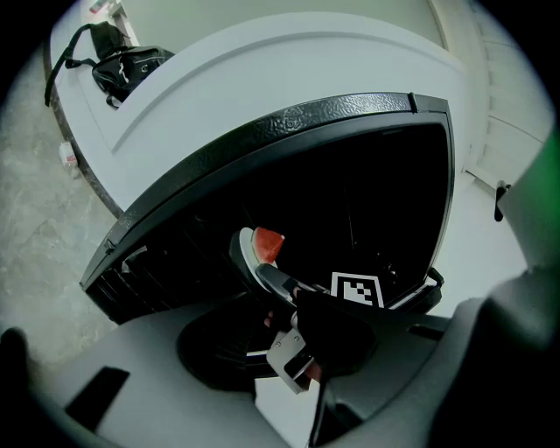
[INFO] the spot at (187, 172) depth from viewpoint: 9 cm
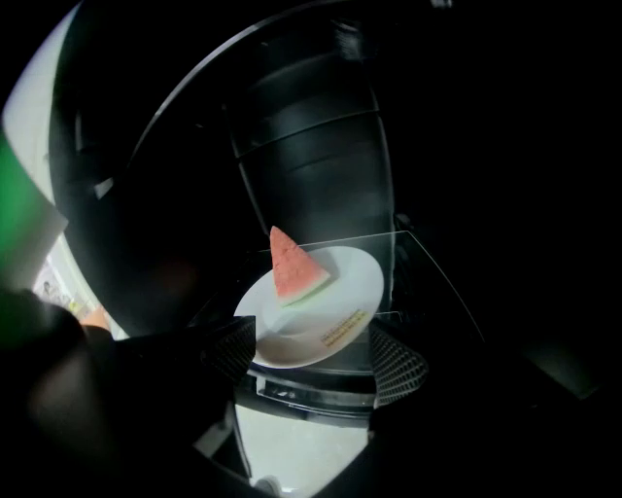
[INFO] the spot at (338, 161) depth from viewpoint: 24 cm
